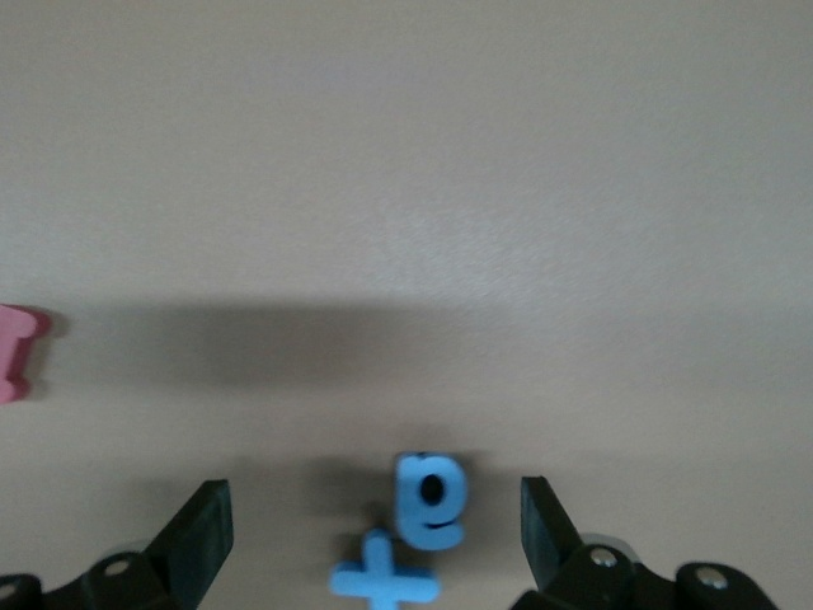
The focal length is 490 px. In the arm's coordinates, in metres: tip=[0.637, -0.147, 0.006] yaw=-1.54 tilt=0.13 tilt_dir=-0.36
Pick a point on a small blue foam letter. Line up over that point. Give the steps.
Small blue foam letter: at (430, 482)
Going straight down, the gripper lands at: (377, 473)
Error right in the image ~ 0.019 m
Error up in the image ~ -0.003 m
Image right, in the arm's axes = (cos(yaw), sin(yaw)) = (cos(-1.54), sin(-1.54)) = (0.031, -1.000)
Image up, in the arm's axes = (-sin(yaw), cos(yaw)) = (1.000, 0.031)
Move = error right * image right + error up * image up = 0.019 * (0.031, -1.000) + (-0.003) * (1.000, 0.031) = (-0.002, -0.019) m
Target = tip + move = (0.637, -0.147) + (-0.002, -0.019) = (0.635, -0.166) m
Length of the move = sqrt((-0.002)**2 + (-0.019)**2) = 0.019 m
Already lined up (within 0.02 m)? 0.019 < 0.02, so yes
